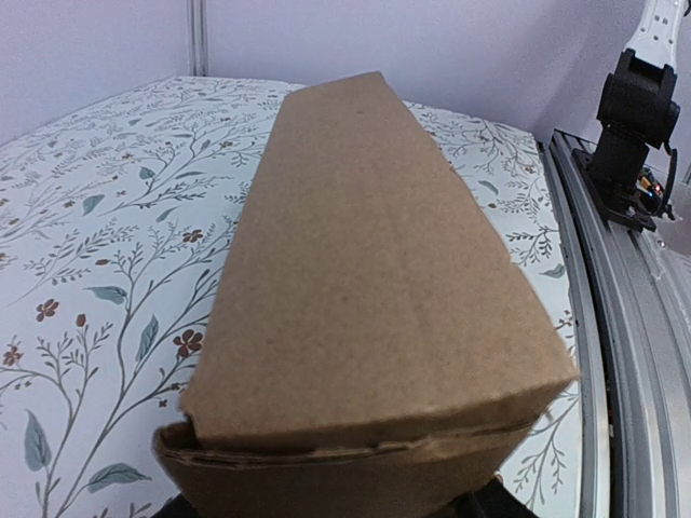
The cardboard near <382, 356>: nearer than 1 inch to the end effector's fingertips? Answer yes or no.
No
